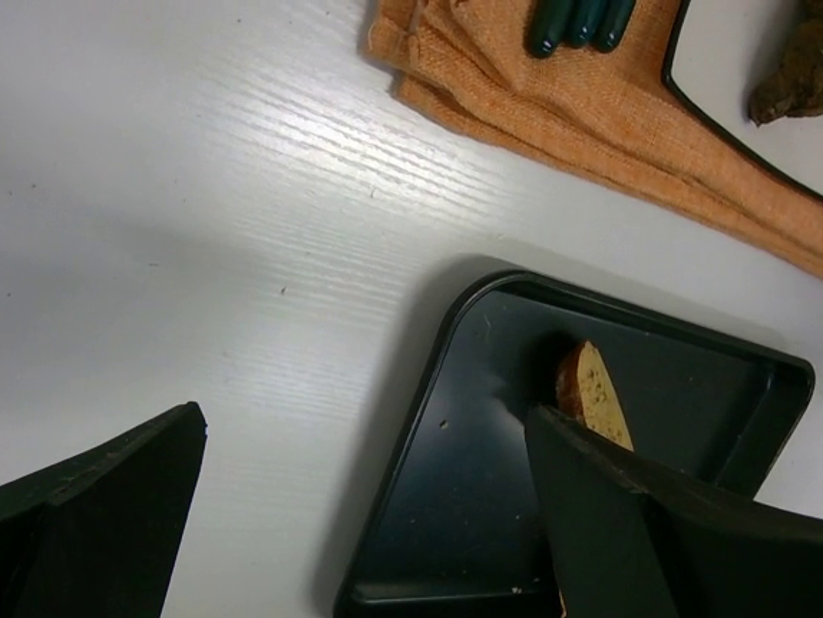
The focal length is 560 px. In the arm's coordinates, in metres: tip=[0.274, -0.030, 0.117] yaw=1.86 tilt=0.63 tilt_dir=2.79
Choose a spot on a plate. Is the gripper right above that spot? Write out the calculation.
Plate: pixel (724, 43)
Spot straight below the gripper: (265, 299)
Offset right in the image ≈ 0.226 m
Offset up in the image ≈ 0.107 m
Image right, in the arm's axes = (cos(yaw), sin(yaw)) = (cos(1.86), sin(1.86)) = (-0.285, 0.958)
Image up, in the arm's axes = (-sin(yaw), cos(yaw)) = (-0.958, -0.285)
Move = offset right × image right + offset up × image up = 0.226 × (-0.285, 0.958) + 0.107 × (-0.958, -0.285) = (-0.167, 0.186) m
Target = tip + move = (0.274, -0.030) + (-0.167, 0.186) = (0.107, 0.156) m
Distance to move = √((-0.167)² + 0.186²) = 0.250 m
Lined up (within 0.02 m)? 0.250 ≥ 0.02, so no
